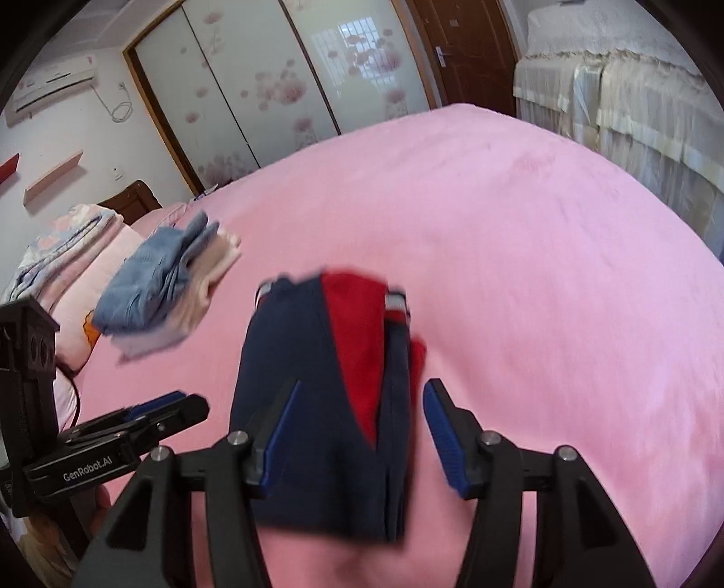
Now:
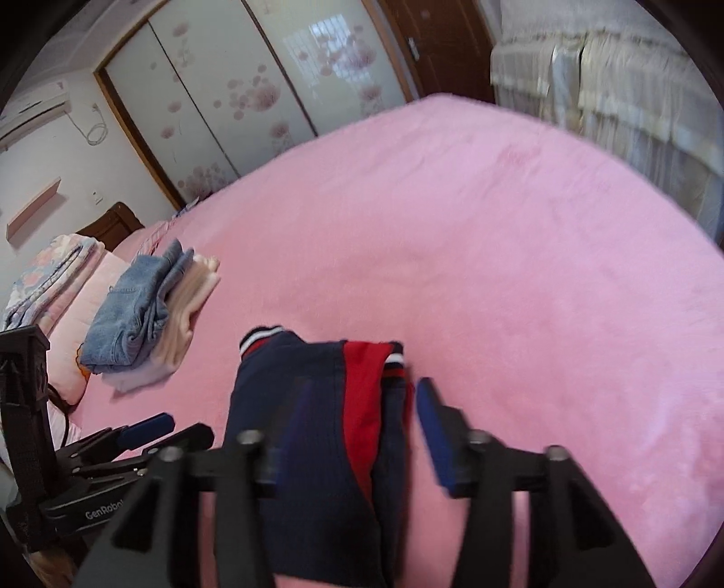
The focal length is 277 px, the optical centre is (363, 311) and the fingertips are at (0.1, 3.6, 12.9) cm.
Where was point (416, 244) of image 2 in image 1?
[435, 228]
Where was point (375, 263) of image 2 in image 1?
[397, 242]
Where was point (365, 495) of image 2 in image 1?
[369, 440]
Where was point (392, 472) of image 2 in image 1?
[396, 414]
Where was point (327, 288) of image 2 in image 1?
[351, 262]
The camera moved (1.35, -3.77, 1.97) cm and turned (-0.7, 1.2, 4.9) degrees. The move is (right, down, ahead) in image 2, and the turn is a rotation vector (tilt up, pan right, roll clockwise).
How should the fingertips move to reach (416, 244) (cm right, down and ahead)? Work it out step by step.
Same point in image 1: (435, 228)
Lens distortion: too large to triangulate
Depth by eye ≈ 31.9 cm
Right of the camera ≈ 6.3 cm
Down from the camera ≈ -7.9 cm
From the fingertips = (right, down, depth) − fingertips = (6.3, -7.9, 31.9) − (0.1, 3.6, 12.9) = (6.2, -11.5, 19.0) cm
If I closed now, would that point be between the fingertips? no
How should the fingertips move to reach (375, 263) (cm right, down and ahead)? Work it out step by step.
Same point in image 1: (397, 242)
Lens distortion: small
Without the rotation = (397, 242) rotated by (0.7, -1.2, -4.9) degrees = (385, 236)
Shift in y = 236 − 263 = -27 px
Pixels from centre = 236 − 311 = -75 px
Depth = (focal length × move down − pixels from centre × move ahead) ÷ shift = (277 × (-3.77) − (-75) × 1.97) ÷ (-27) = (-1044.29 − (-147.75)) ÷ (-27) = -896.54 ÷ (-27) = 33.2 cm
Right of the camera = (x − centre x) × depth ÷ focal length = (375 − 363) × 33.2 ÷ 277 = 1.4 cm
Down from the camera = (y − centre y) × depth ÷ focal length = (263 − 311) × 33.2 ÷ 277 = -5.8 cm
From the fingertips = (right, down, depth) − fingertips = (1.4, -5.8, 33.2) − (0.1, 3.6, 12.9) = (1.3, -9.4, 20.3) cm
If I closed now, would that point be between the fingertips? no
